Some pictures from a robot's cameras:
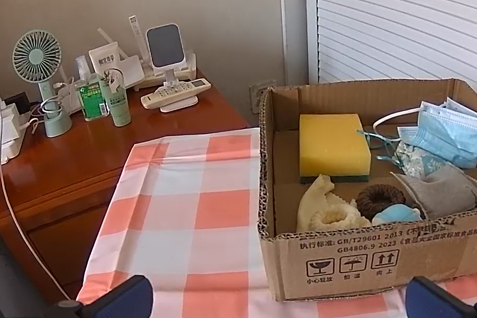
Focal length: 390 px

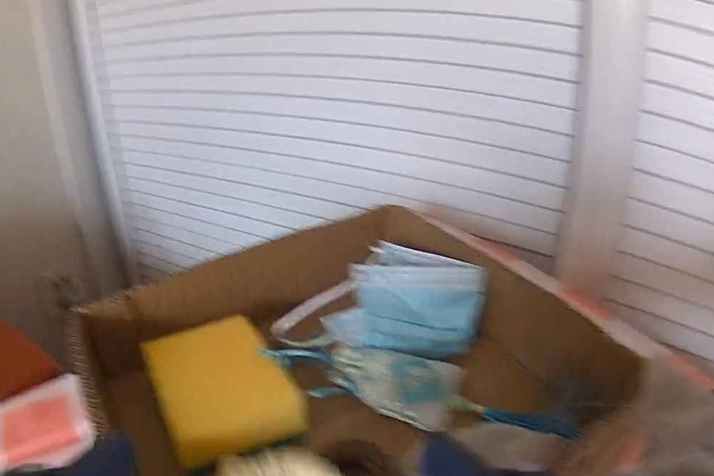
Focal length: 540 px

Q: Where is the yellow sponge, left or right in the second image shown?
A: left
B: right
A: A
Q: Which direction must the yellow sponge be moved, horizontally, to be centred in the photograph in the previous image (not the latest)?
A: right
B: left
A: B
